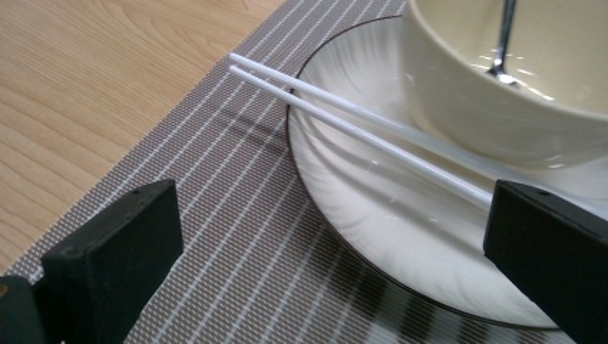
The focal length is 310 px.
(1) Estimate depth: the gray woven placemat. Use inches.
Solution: ~5.6 inches
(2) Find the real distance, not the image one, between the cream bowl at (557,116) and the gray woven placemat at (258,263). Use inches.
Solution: ~5.0 inches
